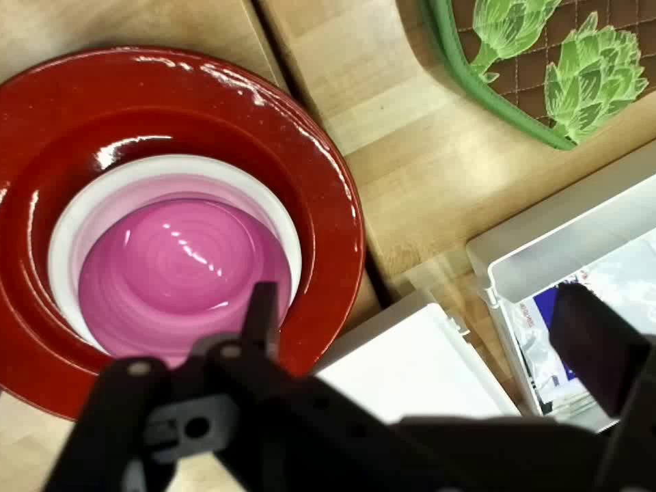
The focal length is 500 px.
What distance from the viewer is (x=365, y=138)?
324 millimetres

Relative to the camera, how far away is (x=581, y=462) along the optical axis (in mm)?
85

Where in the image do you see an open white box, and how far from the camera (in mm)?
(611, 184), 356 mm

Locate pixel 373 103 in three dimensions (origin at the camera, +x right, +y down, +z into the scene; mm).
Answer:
(28, -90, 316)

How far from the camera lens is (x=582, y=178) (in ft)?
1.23

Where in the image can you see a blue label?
(547, 307)

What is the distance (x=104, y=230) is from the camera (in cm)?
29.2

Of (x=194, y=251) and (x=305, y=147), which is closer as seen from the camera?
(x=305, y=147)

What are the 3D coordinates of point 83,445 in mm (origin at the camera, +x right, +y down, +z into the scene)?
(-41, 34, 84)

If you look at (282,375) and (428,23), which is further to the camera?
(428,23)

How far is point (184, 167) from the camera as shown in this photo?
290mm

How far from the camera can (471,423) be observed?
9.5cm

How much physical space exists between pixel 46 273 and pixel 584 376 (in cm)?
29.7

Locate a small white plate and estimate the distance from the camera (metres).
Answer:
(66, 256), 0.293 metres

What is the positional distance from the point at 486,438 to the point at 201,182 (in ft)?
0.79

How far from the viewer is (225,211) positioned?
1.036 ft

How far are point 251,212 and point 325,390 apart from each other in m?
0.22

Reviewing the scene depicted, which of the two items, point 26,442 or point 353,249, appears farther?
point 26,442

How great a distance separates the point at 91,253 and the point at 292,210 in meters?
0.12

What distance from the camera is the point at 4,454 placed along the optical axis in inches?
14.26

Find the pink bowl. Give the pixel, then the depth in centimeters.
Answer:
(186, 266), 32.9 centimeters
